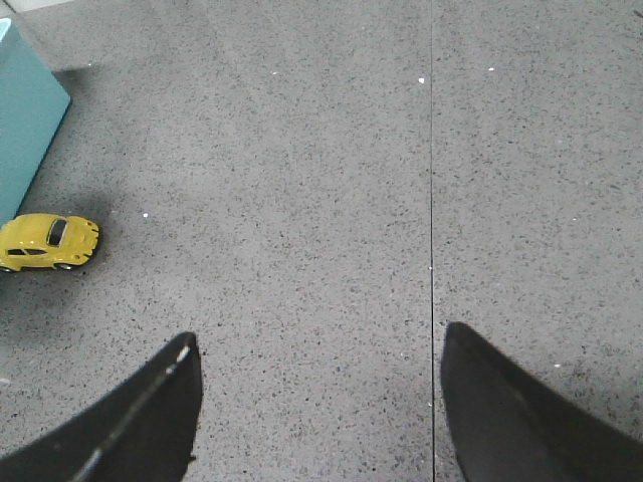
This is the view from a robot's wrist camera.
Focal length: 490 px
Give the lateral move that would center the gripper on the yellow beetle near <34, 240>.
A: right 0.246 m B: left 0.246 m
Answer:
B
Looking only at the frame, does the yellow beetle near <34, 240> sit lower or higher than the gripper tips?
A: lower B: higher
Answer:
B
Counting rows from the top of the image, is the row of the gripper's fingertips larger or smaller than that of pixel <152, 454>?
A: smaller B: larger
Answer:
A
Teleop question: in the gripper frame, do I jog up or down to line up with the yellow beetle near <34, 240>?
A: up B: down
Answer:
B
